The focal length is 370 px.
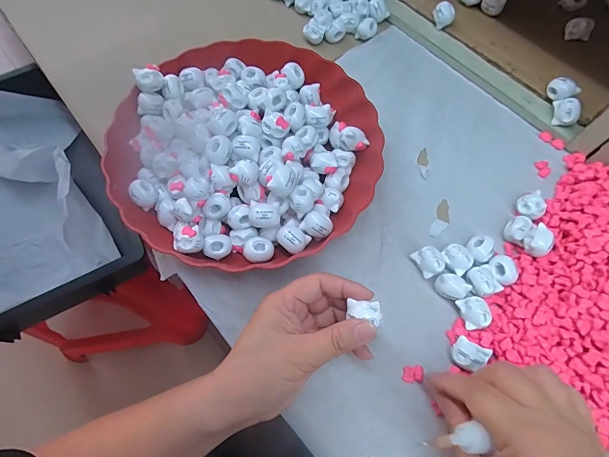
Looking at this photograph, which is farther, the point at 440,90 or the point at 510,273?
the point at 440,90

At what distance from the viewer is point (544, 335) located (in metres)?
0.299

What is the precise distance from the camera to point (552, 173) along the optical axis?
0.384 m

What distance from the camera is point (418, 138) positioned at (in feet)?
1.293

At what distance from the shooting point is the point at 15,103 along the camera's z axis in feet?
2.173

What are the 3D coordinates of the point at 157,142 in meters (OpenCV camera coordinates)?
(-0.139, -0.081, 0.338)

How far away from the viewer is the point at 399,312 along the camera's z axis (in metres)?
0.321

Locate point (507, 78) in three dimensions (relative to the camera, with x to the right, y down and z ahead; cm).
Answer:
(22.2, -16.5, 42.1)

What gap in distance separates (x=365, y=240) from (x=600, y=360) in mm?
192

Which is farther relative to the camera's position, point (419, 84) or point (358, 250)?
point (419, 84)

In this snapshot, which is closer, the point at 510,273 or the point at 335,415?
the point at 335,415

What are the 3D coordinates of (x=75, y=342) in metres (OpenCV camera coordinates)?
(-0.581, 0.290, 0.894)

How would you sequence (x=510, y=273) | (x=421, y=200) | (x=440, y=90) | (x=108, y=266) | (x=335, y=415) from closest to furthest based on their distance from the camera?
(x=335, y=415), (x=510, y=273), (x=421, y=200), (x=440, y=90), (x=108, y=266)

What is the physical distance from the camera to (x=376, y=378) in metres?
0.297

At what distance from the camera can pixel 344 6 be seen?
45.4 cm

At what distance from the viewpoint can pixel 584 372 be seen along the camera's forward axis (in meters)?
0.292

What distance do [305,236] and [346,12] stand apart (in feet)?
1.010

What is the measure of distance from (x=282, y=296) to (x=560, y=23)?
1.509 ft

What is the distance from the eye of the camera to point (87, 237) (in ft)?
1.672

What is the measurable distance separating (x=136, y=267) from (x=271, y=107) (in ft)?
1.083

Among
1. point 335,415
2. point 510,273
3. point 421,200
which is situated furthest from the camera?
point 421,200

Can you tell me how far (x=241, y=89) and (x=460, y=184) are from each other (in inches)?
9.19

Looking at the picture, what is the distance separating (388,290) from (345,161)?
12.4 centimetres
